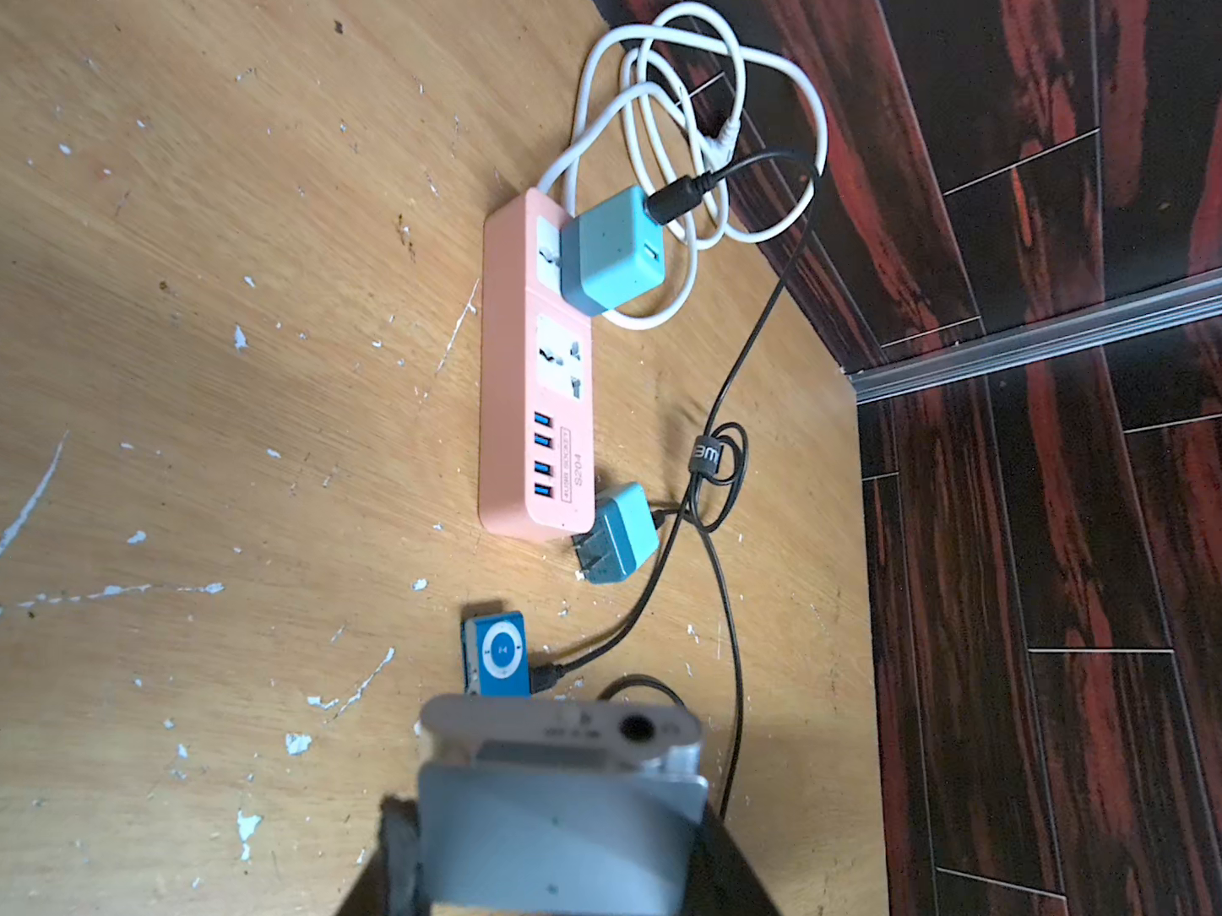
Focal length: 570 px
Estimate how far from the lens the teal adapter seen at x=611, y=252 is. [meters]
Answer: 0.265 m
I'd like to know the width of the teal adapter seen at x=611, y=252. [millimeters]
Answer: 51 mm
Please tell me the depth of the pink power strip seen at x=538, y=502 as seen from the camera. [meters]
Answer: 0.252 m
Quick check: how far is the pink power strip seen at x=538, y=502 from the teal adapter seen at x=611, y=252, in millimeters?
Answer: 115 mm
